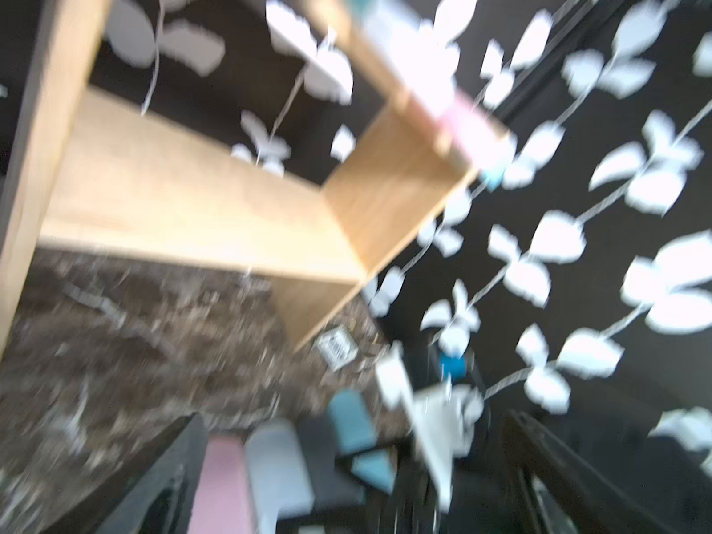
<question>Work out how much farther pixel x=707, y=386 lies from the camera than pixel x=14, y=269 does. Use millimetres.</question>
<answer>301</answer>
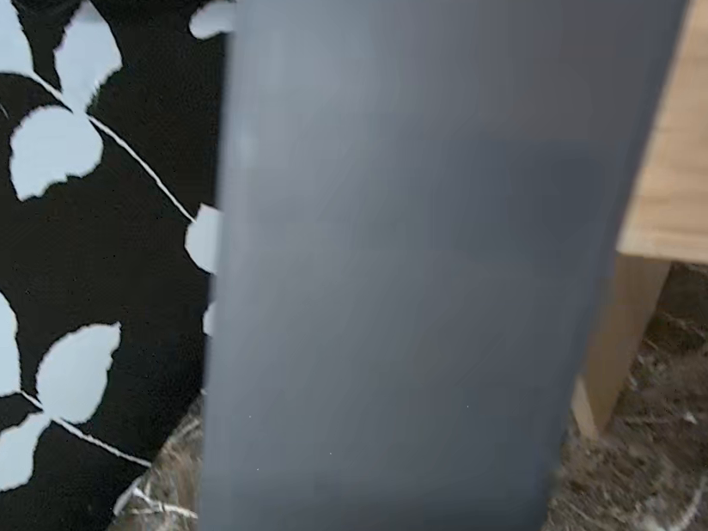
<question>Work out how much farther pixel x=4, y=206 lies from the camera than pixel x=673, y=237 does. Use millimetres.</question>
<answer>288</answer>
